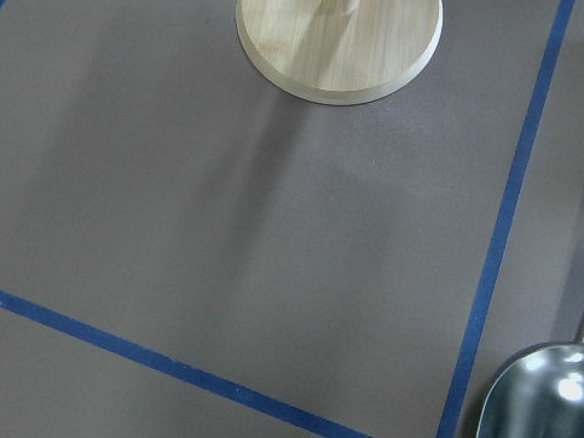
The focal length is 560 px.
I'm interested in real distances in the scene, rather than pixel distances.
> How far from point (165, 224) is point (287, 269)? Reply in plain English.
As the crow flies, point (287, 269) to point (165, 224) is 8.6 centimeters.
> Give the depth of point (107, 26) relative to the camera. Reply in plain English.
Looking through the camera, point (107, 26) is about 40.5 centimeters away.
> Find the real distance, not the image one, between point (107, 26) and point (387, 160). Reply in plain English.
Taking depth into account, point (107, 26) and point (387, 160) are 22.8 centimeters apart.
